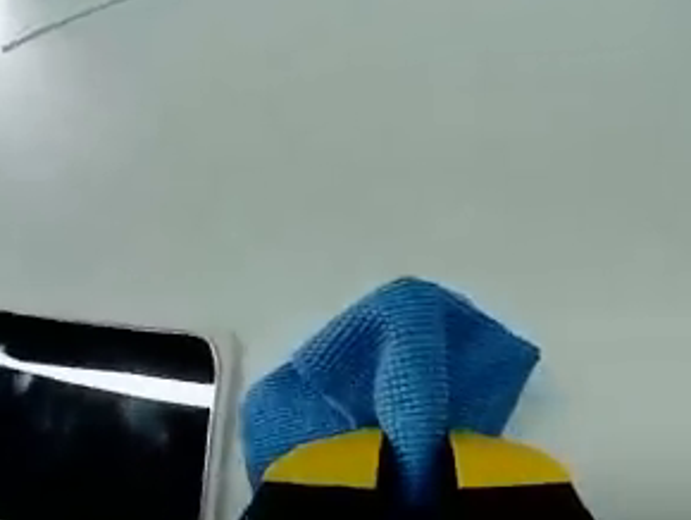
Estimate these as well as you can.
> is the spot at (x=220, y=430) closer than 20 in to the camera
yes
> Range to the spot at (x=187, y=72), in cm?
30.9
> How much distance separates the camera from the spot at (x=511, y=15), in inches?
10.0
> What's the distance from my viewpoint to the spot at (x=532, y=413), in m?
0.167
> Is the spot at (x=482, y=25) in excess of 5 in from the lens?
yes
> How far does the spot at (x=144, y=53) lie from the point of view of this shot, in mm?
340
